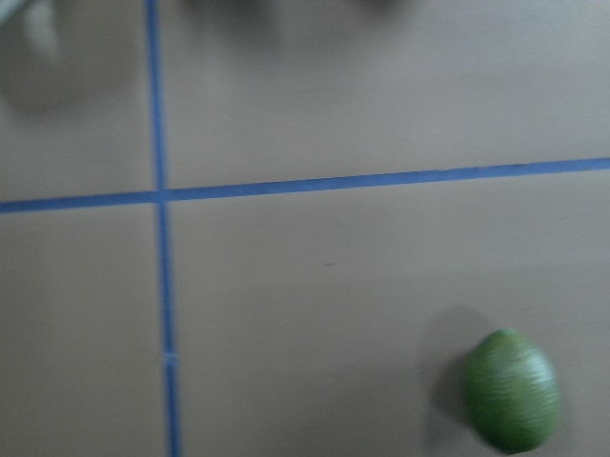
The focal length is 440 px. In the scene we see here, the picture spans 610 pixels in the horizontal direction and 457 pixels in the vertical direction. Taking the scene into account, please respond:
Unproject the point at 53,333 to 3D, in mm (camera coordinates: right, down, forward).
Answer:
(-203, 83, 358)

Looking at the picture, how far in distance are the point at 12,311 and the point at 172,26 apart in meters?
0.27

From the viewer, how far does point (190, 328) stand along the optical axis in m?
0.36

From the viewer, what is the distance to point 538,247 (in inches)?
14.50

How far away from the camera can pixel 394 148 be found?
36.6 centimetres

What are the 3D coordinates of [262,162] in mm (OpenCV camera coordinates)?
(-35, -56, 364)

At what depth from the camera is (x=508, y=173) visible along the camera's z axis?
368 mm

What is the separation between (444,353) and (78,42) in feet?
1.29

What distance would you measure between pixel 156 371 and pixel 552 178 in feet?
1.19

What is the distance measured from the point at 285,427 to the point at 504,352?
7.20 inches

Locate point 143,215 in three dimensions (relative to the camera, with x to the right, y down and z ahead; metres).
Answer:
(-0.132, -0.013, 0.360)

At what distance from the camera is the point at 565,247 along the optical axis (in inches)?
14.52

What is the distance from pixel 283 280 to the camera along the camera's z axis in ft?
1.19

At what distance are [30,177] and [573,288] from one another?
0.46m

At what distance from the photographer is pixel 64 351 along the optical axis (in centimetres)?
35.8

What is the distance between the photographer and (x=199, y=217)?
1.186ft

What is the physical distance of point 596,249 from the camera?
1.211 ft

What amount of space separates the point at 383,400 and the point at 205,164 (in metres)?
0.24
